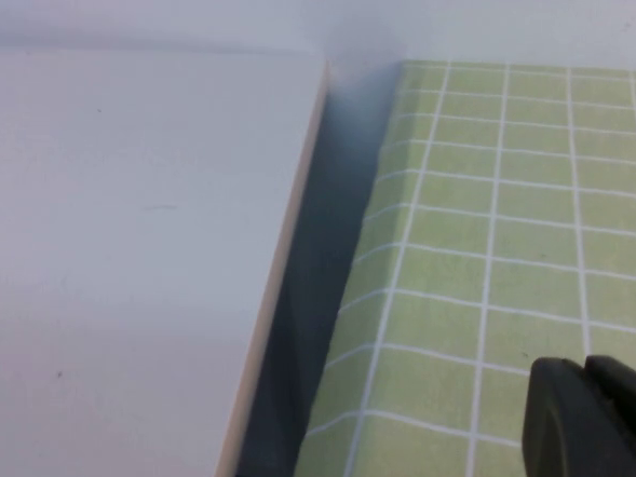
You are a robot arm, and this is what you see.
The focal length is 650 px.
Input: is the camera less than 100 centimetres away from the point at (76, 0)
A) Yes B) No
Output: A)
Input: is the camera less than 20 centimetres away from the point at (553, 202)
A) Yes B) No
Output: B)
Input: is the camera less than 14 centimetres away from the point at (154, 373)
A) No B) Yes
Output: A)
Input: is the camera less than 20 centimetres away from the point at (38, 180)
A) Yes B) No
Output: B)
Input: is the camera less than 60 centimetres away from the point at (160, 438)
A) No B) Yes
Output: B)
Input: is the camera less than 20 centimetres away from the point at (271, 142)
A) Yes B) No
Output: B)
